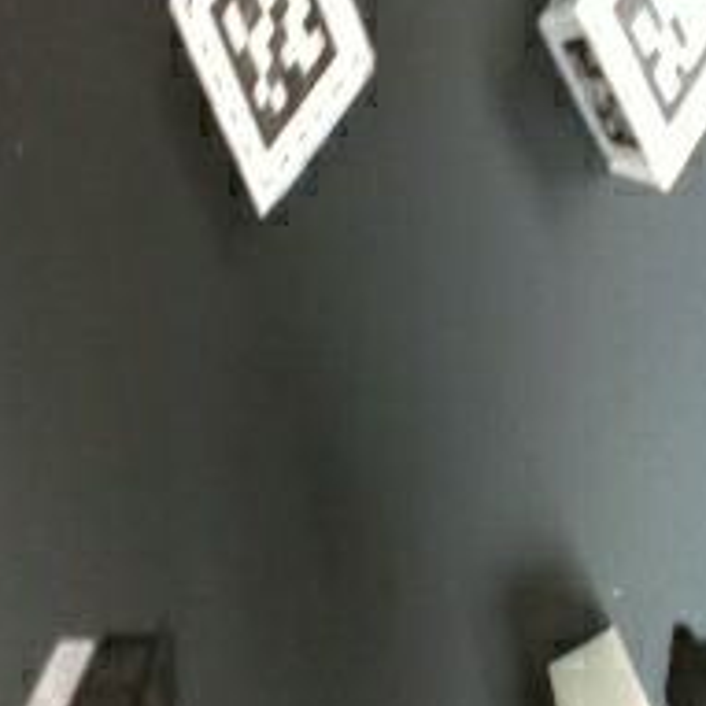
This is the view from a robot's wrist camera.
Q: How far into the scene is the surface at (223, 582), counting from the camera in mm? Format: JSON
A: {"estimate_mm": 174}
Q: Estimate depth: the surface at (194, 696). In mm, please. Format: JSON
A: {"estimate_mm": 179}
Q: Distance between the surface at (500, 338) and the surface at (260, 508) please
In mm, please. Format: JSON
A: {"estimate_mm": 74}
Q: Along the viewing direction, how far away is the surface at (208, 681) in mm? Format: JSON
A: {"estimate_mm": 179}
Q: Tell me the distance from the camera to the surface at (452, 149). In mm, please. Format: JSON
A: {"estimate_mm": 155}
